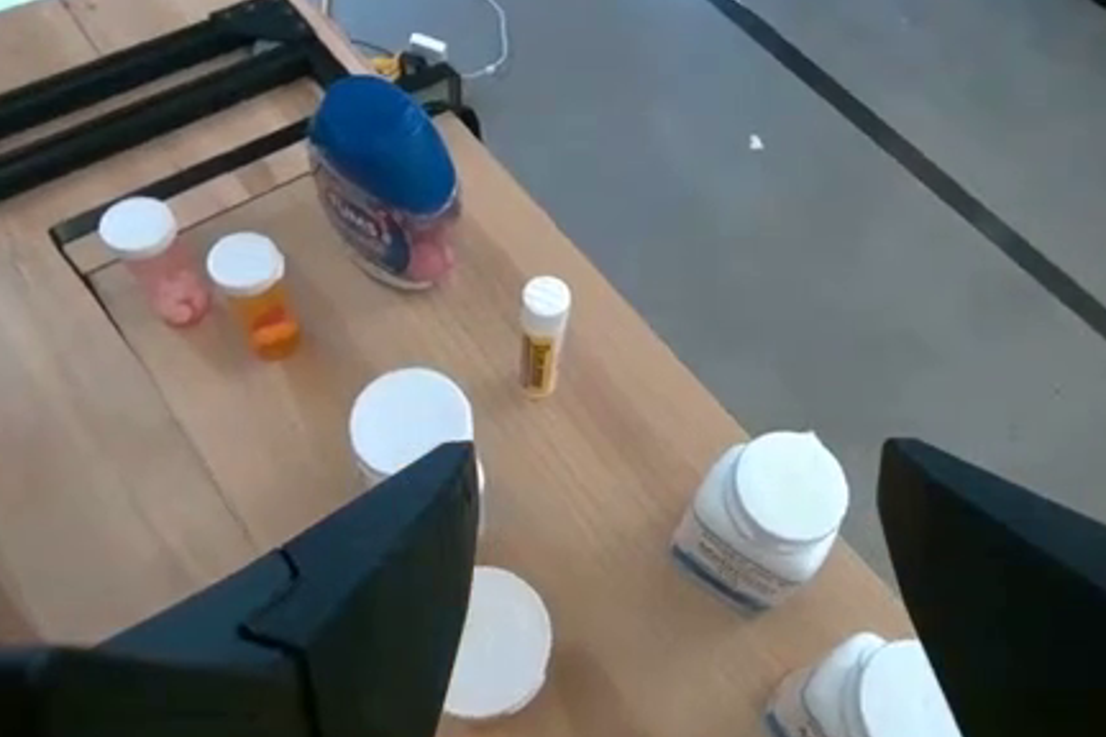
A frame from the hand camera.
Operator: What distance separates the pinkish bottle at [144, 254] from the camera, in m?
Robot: I'd say 0.320 meters.
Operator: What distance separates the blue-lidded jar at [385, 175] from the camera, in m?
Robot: I'd say 0.323 meters.
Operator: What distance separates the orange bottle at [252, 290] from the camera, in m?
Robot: I'd say 0.320 meters.
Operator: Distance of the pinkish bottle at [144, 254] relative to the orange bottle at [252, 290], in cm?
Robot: Close to 4.5 centimeters.
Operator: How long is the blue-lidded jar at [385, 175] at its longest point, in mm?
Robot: Approximately 99 millimeters.
